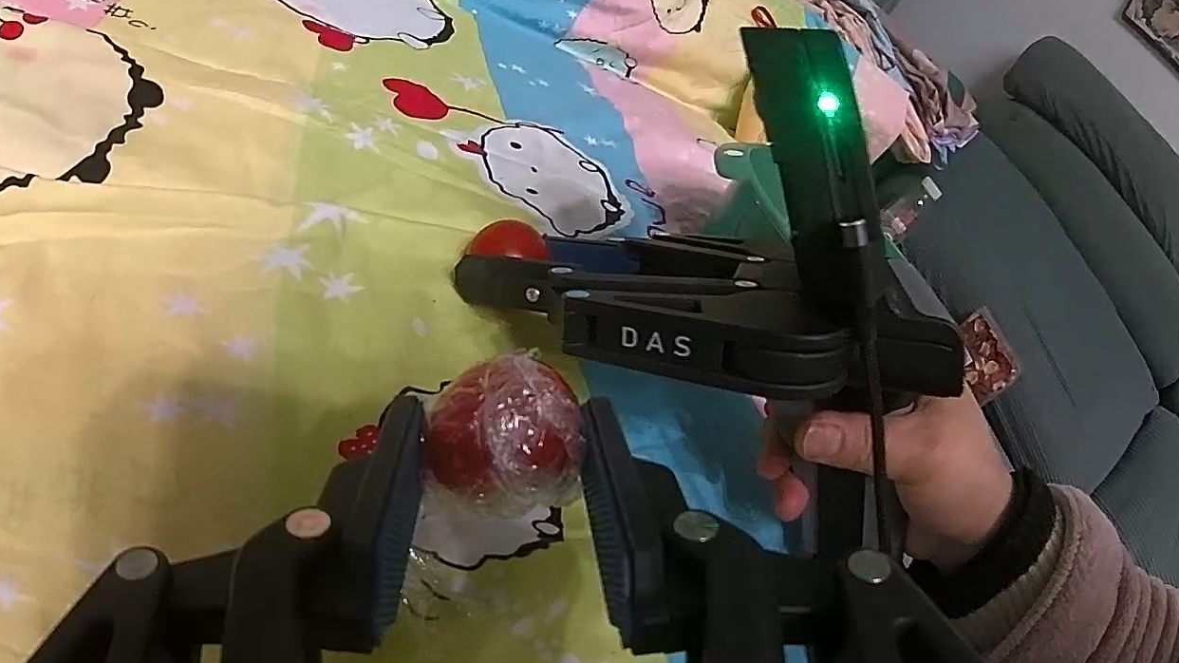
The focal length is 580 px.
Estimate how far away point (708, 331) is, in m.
0.147
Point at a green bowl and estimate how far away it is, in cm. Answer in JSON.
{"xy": [756, 198], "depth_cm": 29.9}
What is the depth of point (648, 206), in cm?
38.5
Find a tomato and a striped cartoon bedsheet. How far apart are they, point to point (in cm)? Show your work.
Tomato: at (509, 243), depth ~ 23.2 cm
Striped cartoon bedsheet: at (129, 236), depth ~ 16.4 cm
Difference in the image plane ~ 12.6 cm
Depth difference = 23.2 - 16.4 = 6.8 cm
Straight-line distance = sqrt(difference in the image plane**2 + depth difference**2) = sqrt(12.6**2 + 6.8**2) = 14.3 cm
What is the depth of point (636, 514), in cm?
8.2
